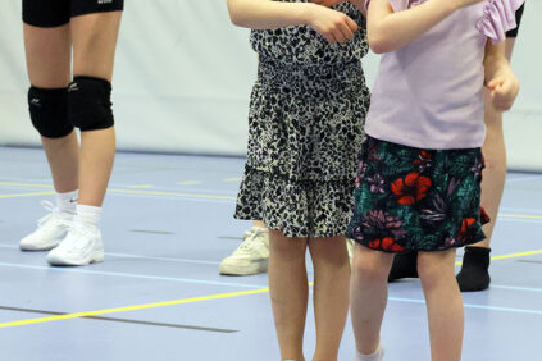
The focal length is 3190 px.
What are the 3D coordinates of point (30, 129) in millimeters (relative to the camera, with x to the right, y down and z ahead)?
(-1320, -278, 17500)

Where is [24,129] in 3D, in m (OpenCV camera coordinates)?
(-1.35, -0.28, 17.47)

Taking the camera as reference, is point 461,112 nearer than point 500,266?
Yes

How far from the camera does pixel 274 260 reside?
5.77 m

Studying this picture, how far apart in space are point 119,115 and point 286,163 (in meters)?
11.2

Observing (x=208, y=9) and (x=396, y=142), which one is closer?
(x=396, y=142)

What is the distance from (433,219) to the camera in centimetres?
528

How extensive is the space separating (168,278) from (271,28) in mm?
2814

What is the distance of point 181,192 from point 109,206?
102 centimetres

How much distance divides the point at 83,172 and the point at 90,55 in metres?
0.35

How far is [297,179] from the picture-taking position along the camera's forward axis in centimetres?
567

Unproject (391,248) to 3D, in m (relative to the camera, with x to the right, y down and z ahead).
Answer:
(0.20, 0.11, 5.29)

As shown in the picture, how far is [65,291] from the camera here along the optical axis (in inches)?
314

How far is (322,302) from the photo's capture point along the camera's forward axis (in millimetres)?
5714

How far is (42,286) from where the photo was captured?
813 centimetres

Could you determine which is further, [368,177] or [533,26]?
[533,26]

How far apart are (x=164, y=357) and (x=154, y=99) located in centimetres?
1043

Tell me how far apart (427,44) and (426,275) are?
39 cm

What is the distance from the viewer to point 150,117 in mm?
16749

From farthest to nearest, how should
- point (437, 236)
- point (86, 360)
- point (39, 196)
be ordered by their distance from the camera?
1. point (39, 196)
2. point (86, 360)
3. point (437, 236)

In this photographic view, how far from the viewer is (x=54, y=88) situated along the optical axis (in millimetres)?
9536

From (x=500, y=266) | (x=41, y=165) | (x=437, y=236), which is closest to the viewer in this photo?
(x=437, y=236)

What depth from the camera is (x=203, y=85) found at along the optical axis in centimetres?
1638
